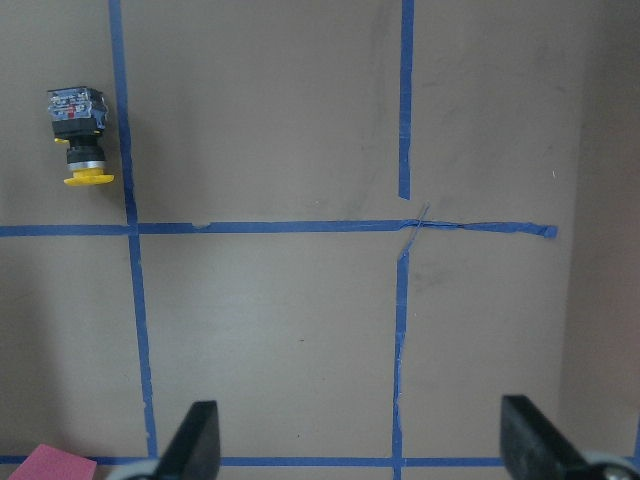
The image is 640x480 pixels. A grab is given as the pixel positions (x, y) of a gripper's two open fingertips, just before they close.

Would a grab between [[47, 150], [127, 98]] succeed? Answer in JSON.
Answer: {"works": true}

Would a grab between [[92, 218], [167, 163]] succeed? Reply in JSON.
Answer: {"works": false, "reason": "misses"}

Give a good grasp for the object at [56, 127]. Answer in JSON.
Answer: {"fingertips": [[83, 189], [109, 87]]}

